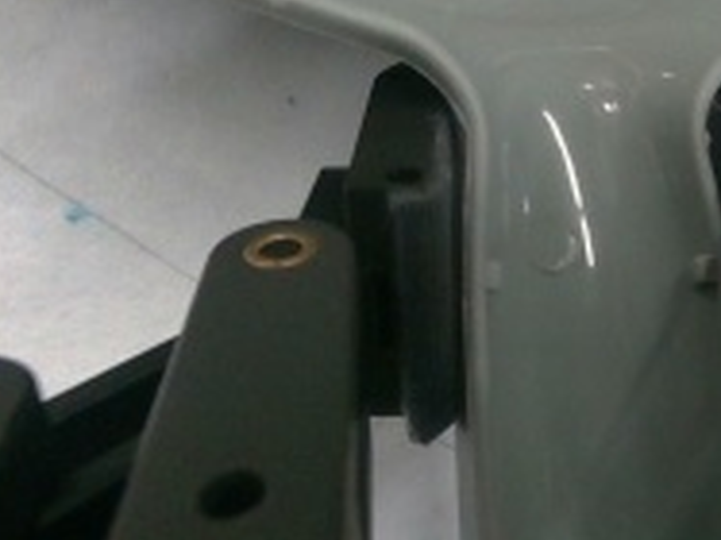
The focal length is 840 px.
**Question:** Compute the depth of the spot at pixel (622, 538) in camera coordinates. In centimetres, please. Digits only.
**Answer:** 7.7

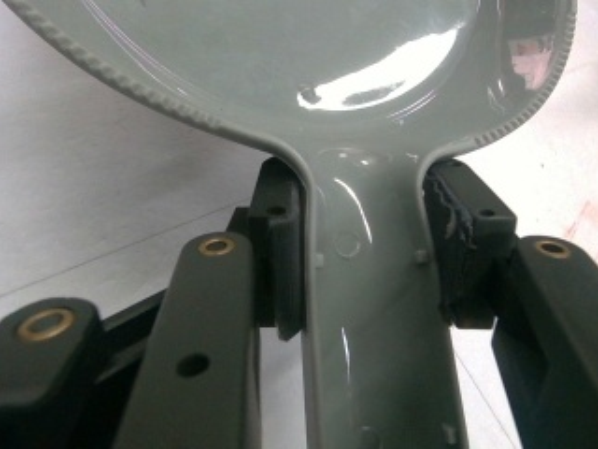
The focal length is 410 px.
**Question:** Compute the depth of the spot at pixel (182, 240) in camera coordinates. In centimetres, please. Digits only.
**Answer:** 15.5

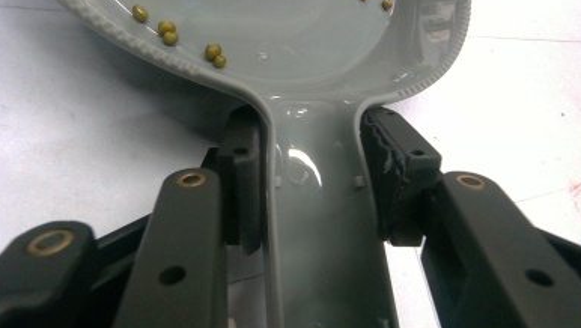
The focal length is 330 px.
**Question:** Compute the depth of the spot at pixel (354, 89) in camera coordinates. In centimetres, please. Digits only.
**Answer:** 10.9

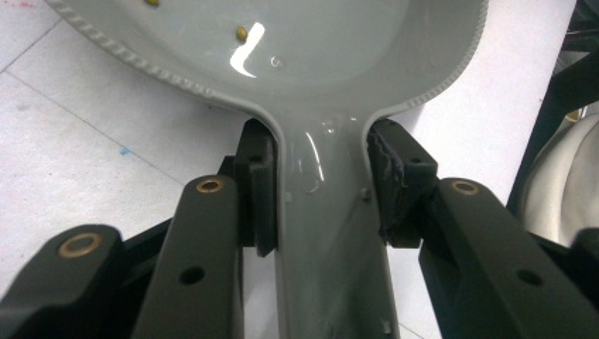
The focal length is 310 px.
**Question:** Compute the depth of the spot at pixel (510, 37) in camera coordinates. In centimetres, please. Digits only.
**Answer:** 17.9

